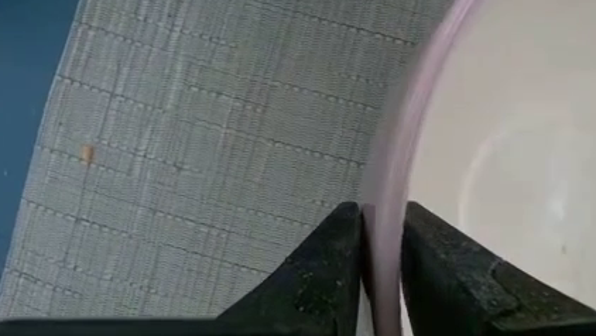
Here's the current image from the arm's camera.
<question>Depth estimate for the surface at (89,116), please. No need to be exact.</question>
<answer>204 millimeters</answer>
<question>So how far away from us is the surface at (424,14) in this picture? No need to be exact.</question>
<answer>184 millimeters</answer>
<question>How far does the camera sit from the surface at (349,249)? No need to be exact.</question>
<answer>80 millimeters</answer>
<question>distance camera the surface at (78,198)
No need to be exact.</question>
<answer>207 millimeters</answer>
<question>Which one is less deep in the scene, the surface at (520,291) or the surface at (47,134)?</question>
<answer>the surface at (520,291)</answer>
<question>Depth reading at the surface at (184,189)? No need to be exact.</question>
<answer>203 millimeters</answer>
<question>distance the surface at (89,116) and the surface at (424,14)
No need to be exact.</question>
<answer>149 millimeters</answer>
